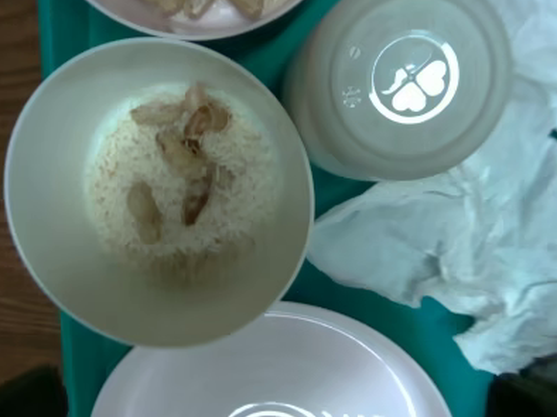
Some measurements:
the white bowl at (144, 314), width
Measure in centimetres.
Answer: Around 11.8 centimetres across.
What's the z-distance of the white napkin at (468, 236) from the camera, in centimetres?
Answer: Looks like 19.7 centimetres.
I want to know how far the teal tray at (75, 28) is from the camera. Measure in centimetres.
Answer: It's 20.3 centimetres away.
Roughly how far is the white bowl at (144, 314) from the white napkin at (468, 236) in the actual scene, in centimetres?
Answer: They're about 14.4 centimetres apart.
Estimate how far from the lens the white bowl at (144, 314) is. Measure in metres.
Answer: I'd estimate 0.199 metres.
